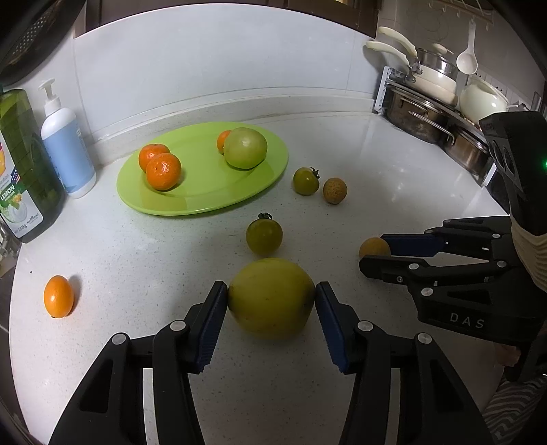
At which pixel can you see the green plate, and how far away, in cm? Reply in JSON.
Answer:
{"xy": [202, 202], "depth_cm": 18.5}

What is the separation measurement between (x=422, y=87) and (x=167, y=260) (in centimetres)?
67.7

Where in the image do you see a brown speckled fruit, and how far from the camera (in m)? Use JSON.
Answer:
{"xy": [335, 190], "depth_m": 0.203}

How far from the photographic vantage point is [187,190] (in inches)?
8.38

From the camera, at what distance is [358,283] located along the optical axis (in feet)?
0.513

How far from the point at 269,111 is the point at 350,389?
17.81 inches

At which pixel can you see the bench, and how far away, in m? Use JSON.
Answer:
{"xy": [393, 164], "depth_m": 0.300}

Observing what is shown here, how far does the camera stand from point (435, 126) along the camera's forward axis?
1.280ft

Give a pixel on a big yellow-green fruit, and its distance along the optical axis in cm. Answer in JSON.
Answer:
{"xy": [271, 298], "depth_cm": 10.0}

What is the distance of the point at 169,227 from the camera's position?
0.606 feet

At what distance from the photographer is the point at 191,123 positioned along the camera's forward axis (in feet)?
1.044

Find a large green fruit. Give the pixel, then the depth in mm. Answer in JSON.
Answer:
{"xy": [245, 147], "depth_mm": 213}

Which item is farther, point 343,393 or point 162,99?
point 162,99

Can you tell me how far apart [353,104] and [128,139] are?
0.552m

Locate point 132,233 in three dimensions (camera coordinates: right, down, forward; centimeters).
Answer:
(-13.9, 0.1, 17.7)

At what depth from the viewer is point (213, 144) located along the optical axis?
283 mm

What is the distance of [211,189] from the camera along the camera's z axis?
215 mm

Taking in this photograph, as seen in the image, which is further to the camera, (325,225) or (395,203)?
(395,203)

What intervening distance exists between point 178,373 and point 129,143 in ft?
1.202

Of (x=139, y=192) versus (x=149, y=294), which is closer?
(x=149, y=294)

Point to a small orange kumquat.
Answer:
[59, 296]

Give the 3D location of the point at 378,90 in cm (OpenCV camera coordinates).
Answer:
(34.7, -45.6, 49.7)

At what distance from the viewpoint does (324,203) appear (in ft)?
0.712
